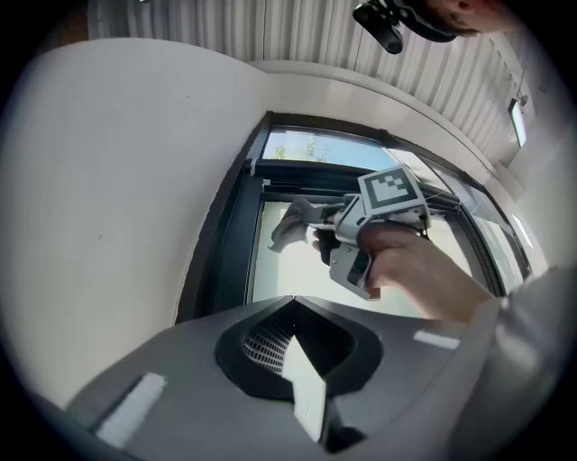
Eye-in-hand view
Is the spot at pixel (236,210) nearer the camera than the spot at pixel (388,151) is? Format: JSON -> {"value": true}
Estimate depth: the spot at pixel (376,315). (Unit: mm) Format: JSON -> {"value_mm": 64}
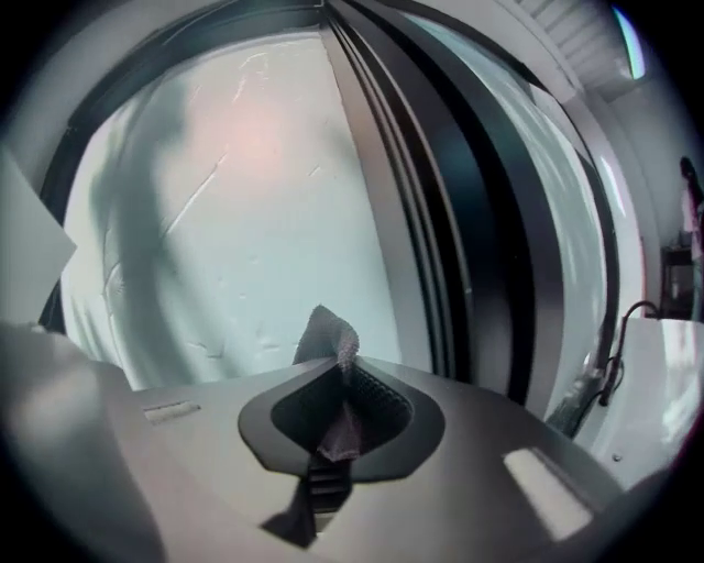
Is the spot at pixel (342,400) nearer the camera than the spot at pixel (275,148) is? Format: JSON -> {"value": true}
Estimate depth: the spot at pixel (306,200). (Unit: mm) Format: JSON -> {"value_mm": 136}
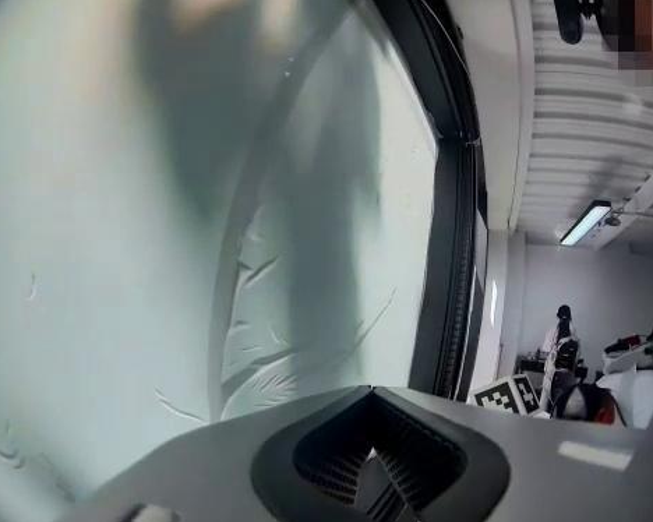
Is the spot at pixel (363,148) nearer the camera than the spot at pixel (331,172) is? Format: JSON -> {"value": false}
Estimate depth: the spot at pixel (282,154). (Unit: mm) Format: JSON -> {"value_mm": 156}
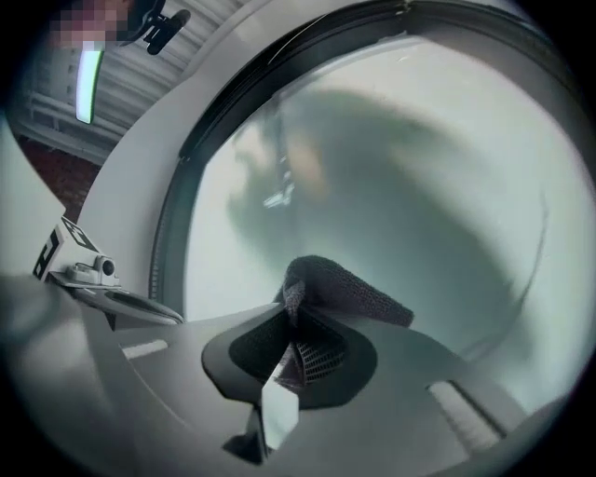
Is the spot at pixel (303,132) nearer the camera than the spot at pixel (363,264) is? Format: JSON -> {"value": false}
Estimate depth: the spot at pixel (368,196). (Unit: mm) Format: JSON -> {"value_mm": 108}
